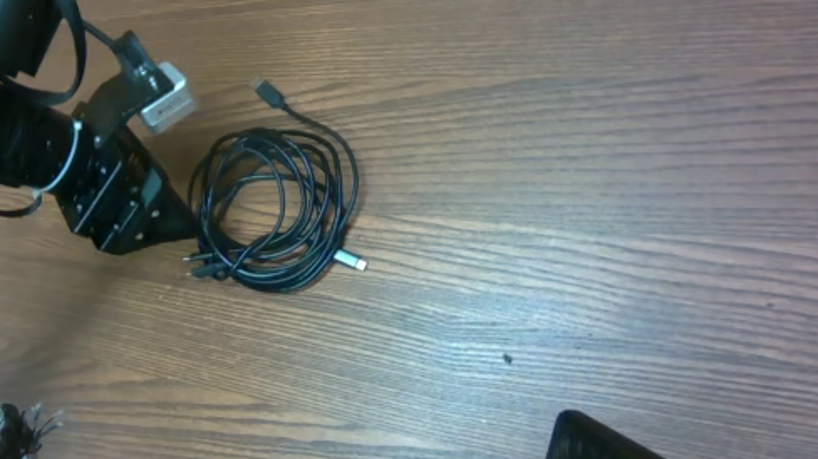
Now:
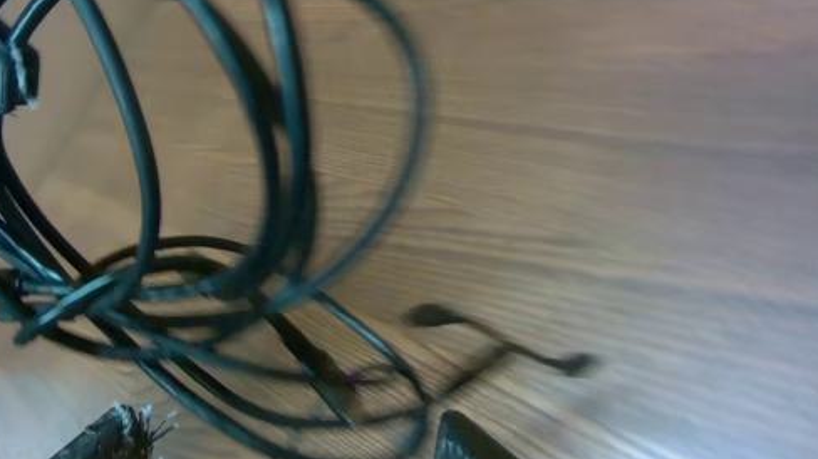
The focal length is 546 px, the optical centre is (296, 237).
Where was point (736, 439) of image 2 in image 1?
[477, 193]
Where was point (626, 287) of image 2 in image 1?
[385, 108]
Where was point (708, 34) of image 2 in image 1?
out of view
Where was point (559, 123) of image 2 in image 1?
out of view
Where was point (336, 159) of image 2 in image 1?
hidden
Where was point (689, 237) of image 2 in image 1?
[421, 56]
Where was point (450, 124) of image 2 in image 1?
[220, 14]
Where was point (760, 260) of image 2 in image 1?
[469, 60]
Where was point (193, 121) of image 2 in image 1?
out of view
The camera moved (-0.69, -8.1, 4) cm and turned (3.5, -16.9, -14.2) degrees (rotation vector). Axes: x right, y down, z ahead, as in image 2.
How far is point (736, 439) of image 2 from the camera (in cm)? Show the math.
Match in image 1: (477, 193)
Lens distortion: small
Corrected for the turn = (477, 193) rotated by (-3.5, 16.9, 14.2) degrees = (682, 297)
Disparity in y = 297 - 439 = -142 px
Pixels from centre = 297 - 237 = 60 px
Depth = (focal length · move down - pixels from centre · move ahead) / disparity = (546 · (-8.1) - 60 · 4) / (-142) = (-4422.6 - 240) / (-142) = -4662.6 / (-142) = 32.8 cm
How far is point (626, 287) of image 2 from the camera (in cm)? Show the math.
Match in image 1: (385, 108)
Lens distortion: small
Corrected for the turn = (385, 108) rotated by (-3.5, 16.9, 14.2) degrees = (589, 180)
Disparity in y = 180 - 287 = -107 px
Pixels from centre = 180 - 237 = -57 px
Depth = (focal length · move down - pixels from centre · move ahead) / disparity = (546 · (-8.1) - (-57) · 4) / (-107) = (-4422.6 - (-228)) / (-107) = -4194.6 / (-107) = 39.2 cm
